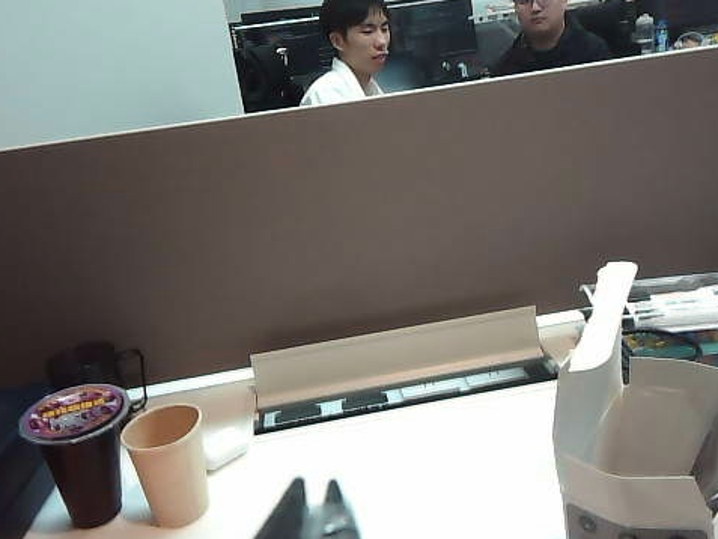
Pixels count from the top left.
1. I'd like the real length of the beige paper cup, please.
Approximately 10.9 cm.
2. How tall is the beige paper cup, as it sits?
Approximately 9.4 cm.
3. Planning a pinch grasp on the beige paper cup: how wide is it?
Approximately 6.0 cm.
